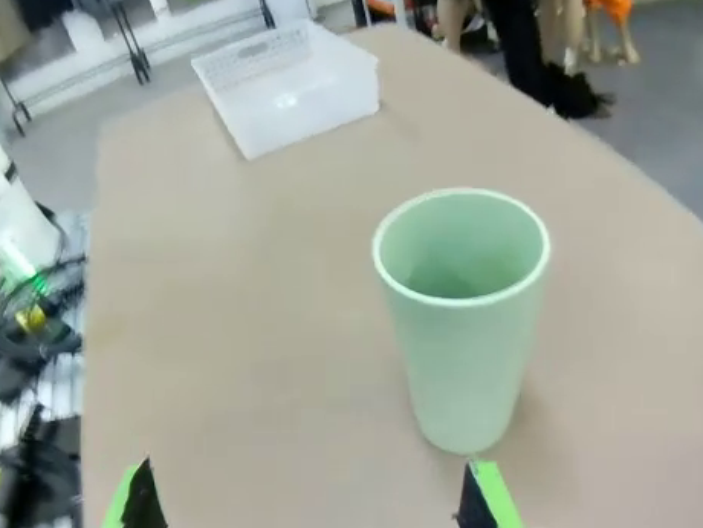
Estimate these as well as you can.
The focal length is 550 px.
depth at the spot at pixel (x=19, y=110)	341.4 centimetres.
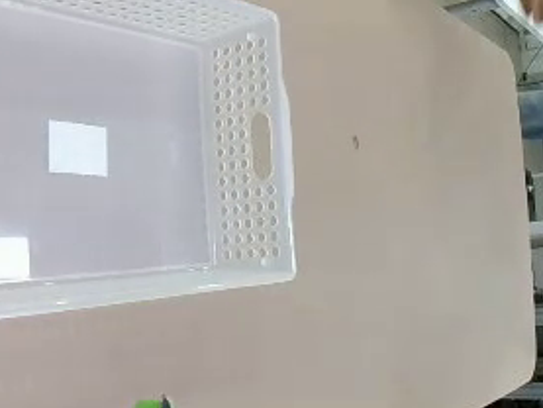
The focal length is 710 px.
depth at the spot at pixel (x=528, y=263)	113.5 centimetres.
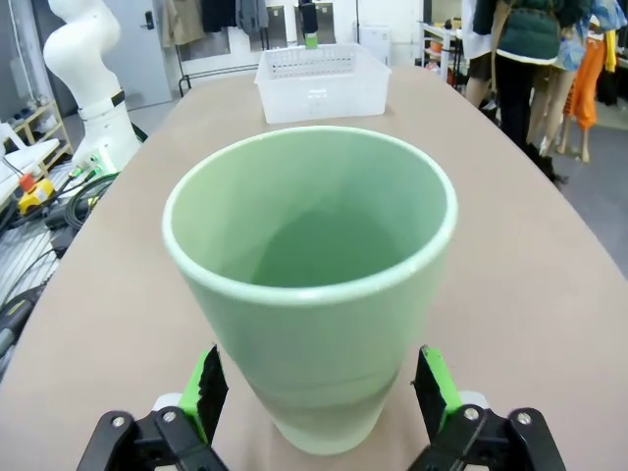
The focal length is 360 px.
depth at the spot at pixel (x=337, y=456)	18.6 centimetres.
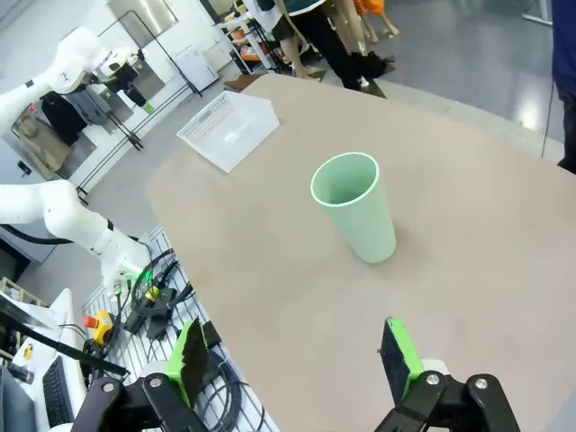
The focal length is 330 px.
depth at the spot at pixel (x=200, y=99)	357.1 centimetres.
